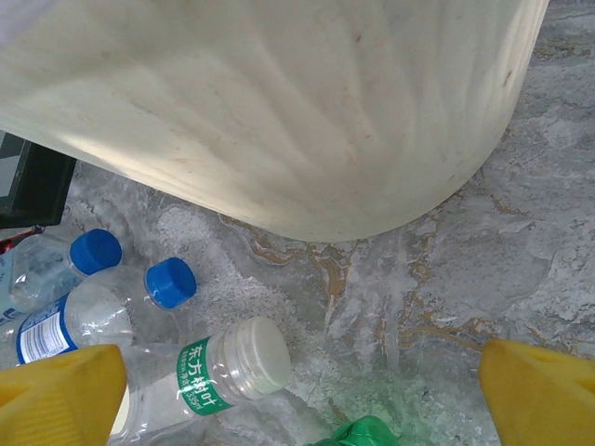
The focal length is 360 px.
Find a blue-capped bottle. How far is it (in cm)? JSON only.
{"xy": [116, 306], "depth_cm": 22.4}
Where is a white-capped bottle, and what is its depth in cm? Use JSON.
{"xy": [178, 385], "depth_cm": 18.5}
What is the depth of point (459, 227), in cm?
19.4
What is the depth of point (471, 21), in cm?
8.6
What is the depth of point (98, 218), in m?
0.33
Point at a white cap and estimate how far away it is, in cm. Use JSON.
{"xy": [257, 355], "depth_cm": 17.8}
